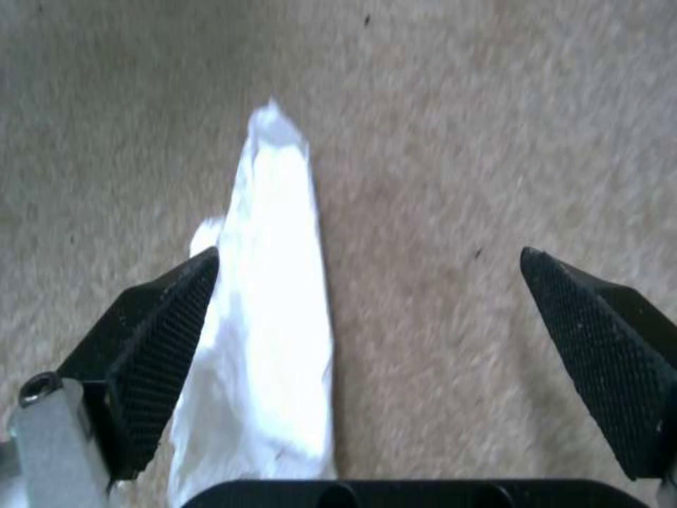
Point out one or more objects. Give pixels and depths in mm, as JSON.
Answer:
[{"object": "crumpled white tissue", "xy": [272, 296], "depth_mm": 143}]

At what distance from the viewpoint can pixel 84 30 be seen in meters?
0.21

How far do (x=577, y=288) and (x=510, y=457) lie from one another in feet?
0.20

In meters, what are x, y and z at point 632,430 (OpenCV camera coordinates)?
(0.065, 0.029, 0.074)

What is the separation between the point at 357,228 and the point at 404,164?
0.115 feet

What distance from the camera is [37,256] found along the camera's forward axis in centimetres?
16.1

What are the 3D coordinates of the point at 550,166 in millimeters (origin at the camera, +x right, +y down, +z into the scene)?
(104, -32, 164)

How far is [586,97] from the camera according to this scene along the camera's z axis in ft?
0.58

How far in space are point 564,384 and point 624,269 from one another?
0.05 m

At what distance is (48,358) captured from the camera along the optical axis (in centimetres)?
14.6

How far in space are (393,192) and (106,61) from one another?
0.18m

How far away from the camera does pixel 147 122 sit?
0.601 feet

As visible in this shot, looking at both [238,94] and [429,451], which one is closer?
[429,451]

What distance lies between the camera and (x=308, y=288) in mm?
144

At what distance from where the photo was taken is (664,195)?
0.515 feet

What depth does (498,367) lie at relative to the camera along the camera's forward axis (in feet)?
0.45

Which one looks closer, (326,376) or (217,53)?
(326,376)
